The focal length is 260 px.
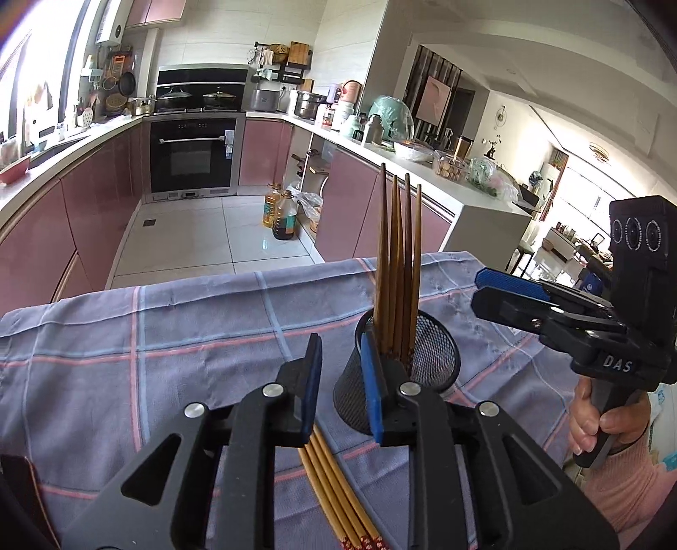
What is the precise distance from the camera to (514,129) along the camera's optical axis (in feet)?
12.398

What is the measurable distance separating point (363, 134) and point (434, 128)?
2.771 meters

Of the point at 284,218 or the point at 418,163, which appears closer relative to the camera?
the point at 418,163

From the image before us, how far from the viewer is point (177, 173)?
1804 millimetres

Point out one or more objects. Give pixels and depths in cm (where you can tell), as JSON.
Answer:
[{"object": "black mesh cup", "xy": [432, 360]}, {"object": "pale loose chopsticks", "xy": [339, 495], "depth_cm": 15.6}, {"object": "oven", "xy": [193, 155], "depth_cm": 177.7}, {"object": "dark chopsticks", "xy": [398, 262], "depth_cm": 20.7}]

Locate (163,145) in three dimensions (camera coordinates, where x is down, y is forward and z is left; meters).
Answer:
(-1.051, 1.573, 1.449)

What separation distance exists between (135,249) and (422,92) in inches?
146.21

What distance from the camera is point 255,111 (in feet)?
6.208

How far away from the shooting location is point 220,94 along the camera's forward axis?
1678 mm

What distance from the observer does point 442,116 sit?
3.162 meters

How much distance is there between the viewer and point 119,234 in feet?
3.979

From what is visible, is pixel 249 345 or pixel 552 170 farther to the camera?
pixel 552 170

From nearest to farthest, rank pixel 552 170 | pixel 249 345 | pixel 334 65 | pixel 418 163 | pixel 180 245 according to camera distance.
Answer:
pixel 249 345
pixel 418 163
pixel 180 245
pixel 334 65
pixel 552 170

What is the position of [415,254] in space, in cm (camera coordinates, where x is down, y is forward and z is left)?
(-1.6, 20.9, -6.2)

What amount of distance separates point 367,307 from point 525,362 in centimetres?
27.2

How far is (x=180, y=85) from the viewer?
1.544 meters

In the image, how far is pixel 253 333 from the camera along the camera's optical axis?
27.6 centimetres

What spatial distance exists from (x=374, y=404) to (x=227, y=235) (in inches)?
72.46
